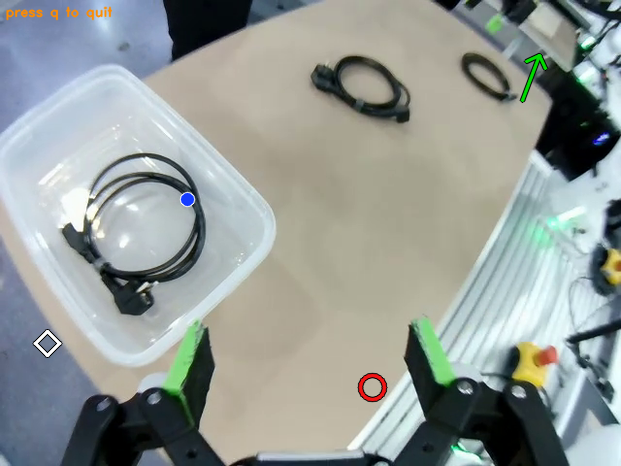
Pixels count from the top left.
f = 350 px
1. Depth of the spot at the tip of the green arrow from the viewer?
260.5 cm
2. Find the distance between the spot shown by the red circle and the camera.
40.7 cm
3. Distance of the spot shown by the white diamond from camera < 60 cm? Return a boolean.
False
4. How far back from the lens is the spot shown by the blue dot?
40.9 cm
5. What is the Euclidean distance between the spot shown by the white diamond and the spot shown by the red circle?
126.2 cm
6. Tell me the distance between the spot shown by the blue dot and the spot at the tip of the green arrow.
372.4 cm
